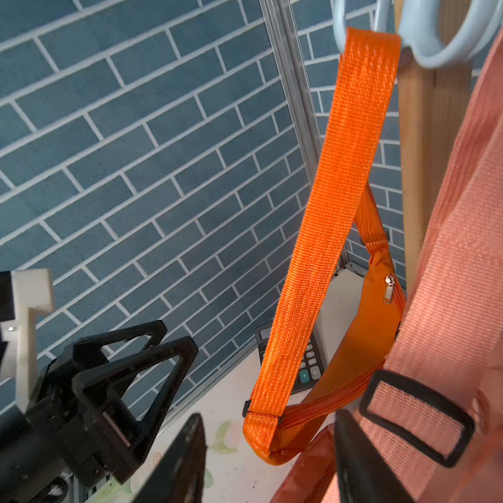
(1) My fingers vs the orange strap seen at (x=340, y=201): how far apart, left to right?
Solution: 0.036 m right
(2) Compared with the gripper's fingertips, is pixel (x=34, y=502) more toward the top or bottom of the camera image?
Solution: bottom
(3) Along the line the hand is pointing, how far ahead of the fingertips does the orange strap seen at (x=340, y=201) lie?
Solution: 0.067 m
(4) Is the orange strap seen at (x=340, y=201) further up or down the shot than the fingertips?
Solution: up
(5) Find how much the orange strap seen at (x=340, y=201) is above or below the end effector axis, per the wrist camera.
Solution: 0.052 m up
